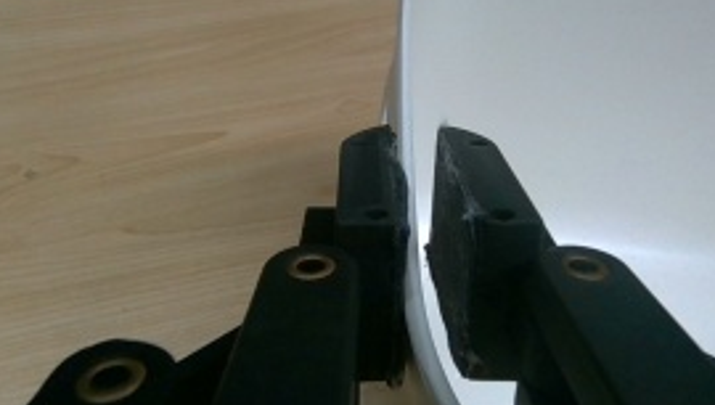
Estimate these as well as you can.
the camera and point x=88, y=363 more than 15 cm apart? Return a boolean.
false
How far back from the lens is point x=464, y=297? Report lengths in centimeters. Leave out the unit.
8.3
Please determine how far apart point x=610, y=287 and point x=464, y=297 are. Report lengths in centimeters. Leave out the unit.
2.0
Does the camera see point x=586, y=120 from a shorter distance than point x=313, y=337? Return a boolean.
false
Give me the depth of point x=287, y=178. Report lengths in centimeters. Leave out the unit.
28.3
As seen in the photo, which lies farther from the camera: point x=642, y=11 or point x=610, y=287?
point x=642, y=11
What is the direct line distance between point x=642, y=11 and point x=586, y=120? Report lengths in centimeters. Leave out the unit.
4.8
